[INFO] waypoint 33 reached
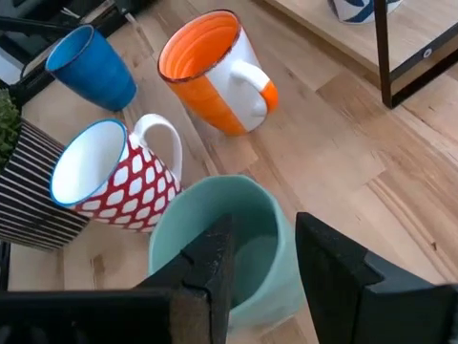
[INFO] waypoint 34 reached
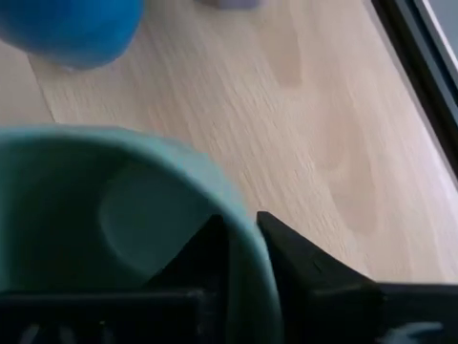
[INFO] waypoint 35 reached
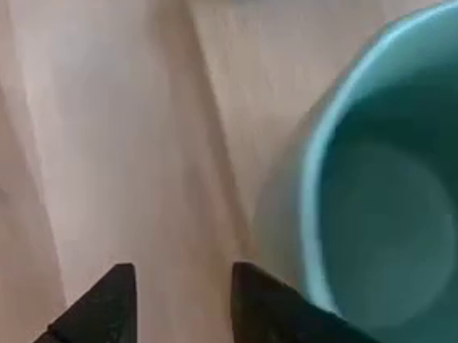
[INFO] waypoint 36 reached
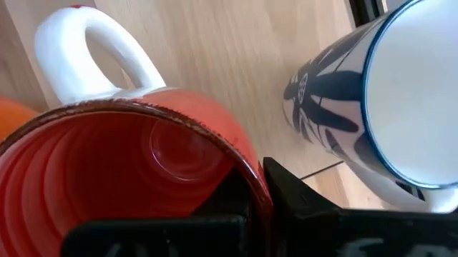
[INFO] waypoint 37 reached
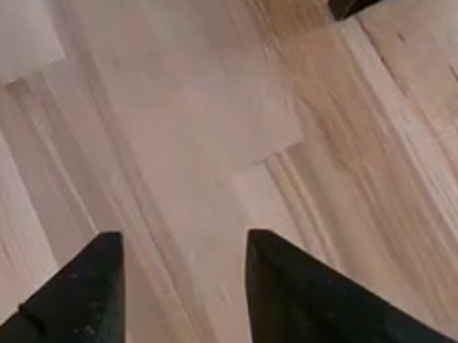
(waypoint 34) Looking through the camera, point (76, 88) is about 17 centimeters away.
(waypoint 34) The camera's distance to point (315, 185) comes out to 18 centimeters.
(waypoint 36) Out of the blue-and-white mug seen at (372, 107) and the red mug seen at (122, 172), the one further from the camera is the red mug.
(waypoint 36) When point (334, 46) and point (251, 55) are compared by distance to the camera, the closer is point (334, 46).
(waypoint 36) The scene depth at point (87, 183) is 11 centimeters.
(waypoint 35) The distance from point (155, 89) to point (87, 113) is 3 centimeters.
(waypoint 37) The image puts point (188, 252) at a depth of 28 centimeters.
